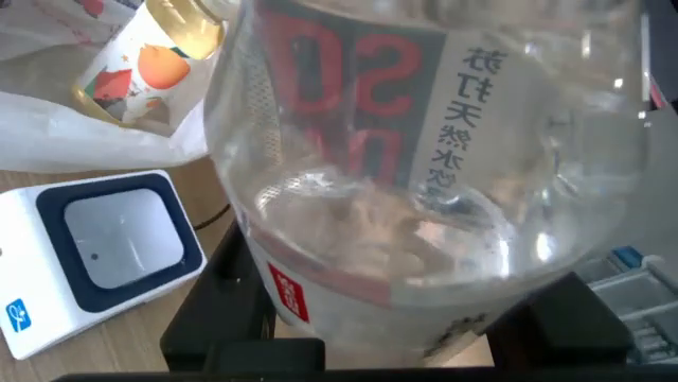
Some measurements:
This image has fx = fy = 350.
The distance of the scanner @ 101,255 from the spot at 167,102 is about 0.156 metres.
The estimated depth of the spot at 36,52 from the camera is 0.296 metres.
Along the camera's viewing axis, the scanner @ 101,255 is 0.225 metres out.
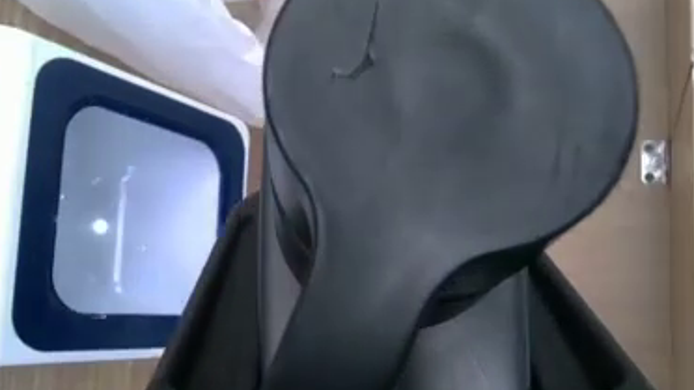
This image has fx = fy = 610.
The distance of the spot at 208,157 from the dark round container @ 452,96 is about 0.178 metres.
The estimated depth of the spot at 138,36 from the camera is 0.207 metres.
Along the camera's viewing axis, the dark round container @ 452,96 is 0.061 metres out.
